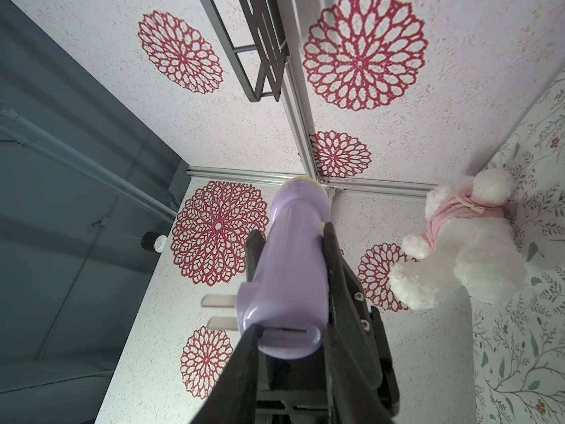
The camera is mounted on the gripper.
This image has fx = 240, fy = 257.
In this image, the depth of the surface at (178, 132) is roughly 0.754 metres.
Between the surface at (243, 297) and the surface at (342, 363), the object deeper in the scene is the surface at (243, 297).
From where the picture was taken, the surface at (226, 408) is about 0.060 metres away.
The range from the camera to the surface at (487, 174) is 0.371 metres.
The distance from the surface at (226, 408) to the surface at (342, 363) is 0.035 metres.
From the look of it, the surface at (128, 354) is 0.765 metres from the camera.
Straight-line distance, the surface at (97, 33) to the surface at (128, 354): 0.811 metres.
